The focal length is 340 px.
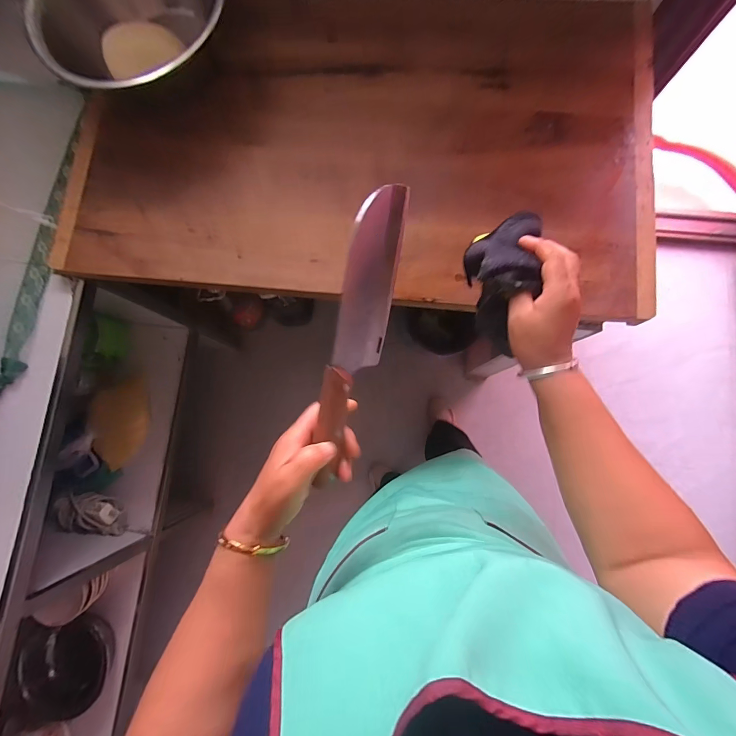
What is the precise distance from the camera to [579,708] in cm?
14.1

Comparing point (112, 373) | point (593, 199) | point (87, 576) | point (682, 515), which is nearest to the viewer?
point (682, 515)

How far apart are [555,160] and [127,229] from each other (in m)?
0.75

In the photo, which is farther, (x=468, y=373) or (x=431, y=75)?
(x=468, y=373)

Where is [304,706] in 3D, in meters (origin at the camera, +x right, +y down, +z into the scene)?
(-0.033, 0.174, 0.175)

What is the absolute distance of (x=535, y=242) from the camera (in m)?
0.34

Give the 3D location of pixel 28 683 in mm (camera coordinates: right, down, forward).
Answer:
(-784, 729, 784)

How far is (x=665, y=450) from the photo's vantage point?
47.26 inches

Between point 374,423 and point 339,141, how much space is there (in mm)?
837

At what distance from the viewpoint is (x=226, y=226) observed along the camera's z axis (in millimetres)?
584

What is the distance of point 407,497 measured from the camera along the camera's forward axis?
0.56m

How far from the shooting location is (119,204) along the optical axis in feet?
2.02

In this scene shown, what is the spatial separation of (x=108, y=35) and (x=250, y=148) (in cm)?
31.1

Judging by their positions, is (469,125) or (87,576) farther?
(87,576)

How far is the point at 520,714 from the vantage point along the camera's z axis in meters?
0.14

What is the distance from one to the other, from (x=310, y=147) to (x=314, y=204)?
106 millimetres

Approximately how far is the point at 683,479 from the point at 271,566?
4.845 feet

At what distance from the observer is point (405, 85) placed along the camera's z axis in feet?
1.95

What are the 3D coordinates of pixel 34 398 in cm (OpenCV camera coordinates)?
(-58.5, 5.4, 59.6)

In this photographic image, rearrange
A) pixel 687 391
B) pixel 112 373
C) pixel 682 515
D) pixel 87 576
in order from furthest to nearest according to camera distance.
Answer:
pixel 687 391 > pixel 112 373 > pixel 87 576 > pixel 682 515

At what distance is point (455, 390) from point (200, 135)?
1.01m

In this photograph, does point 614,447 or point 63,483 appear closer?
point 614,447

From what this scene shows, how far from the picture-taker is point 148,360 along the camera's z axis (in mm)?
945
